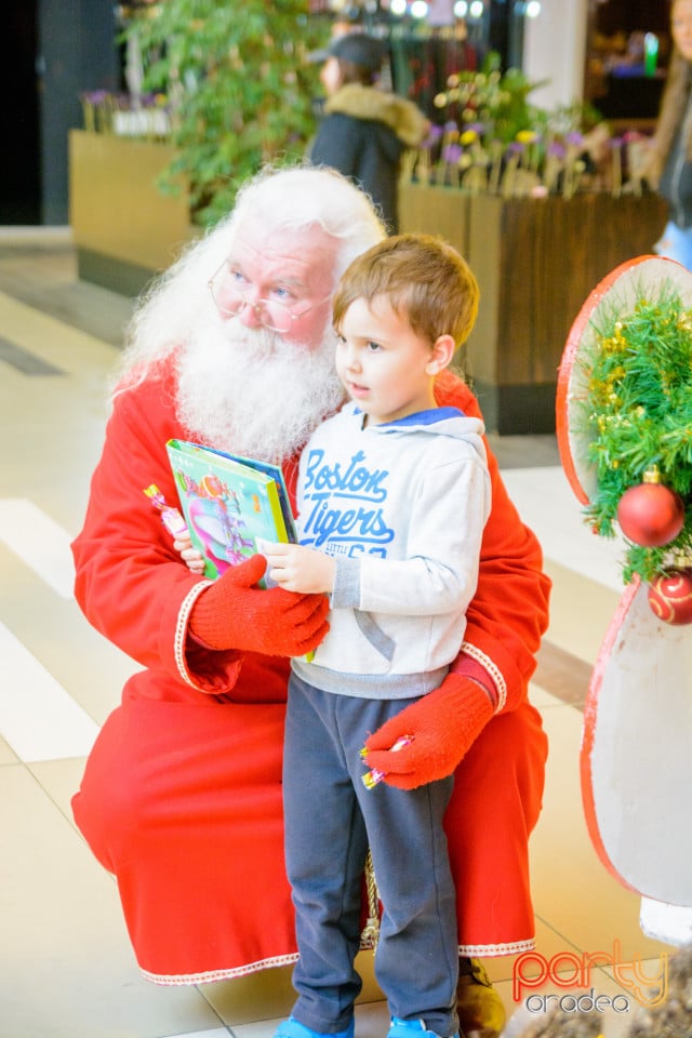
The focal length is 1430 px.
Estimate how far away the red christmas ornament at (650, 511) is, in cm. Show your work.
Endpoints: (616, 515), (683, 515)
True span ≈ 7.4 cm
Span in pixels = 683 − 616 = 67 px
Depth = focal length × true span / span in pixels = 1430 × 7.4 / 67 = 157.9 cm
